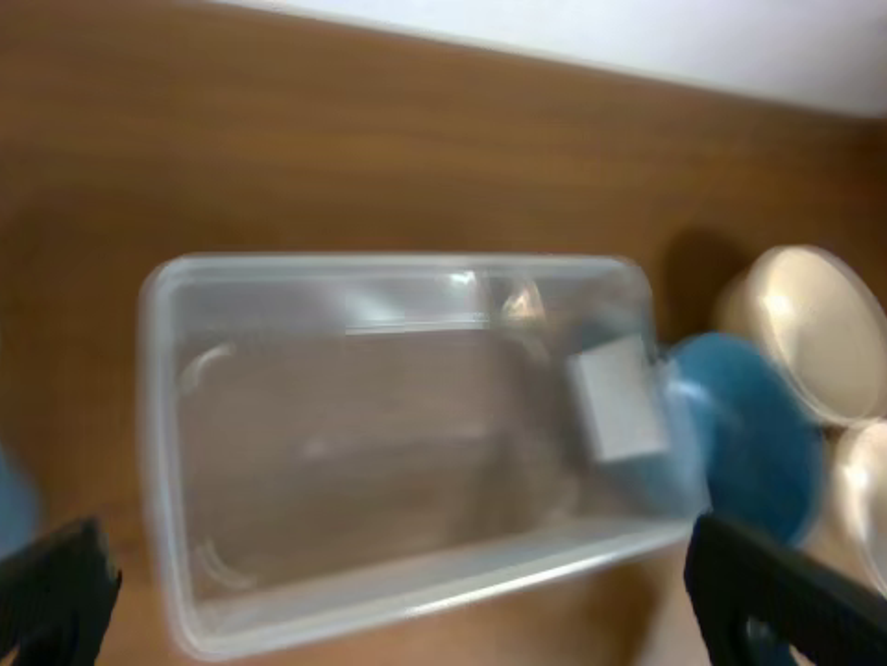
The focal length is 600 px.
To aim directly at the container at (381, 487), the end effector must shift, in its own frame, down.
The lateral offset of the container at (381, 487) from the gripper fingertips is 16 mm to the left.
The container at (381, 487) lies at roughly 400 mm from the camera.
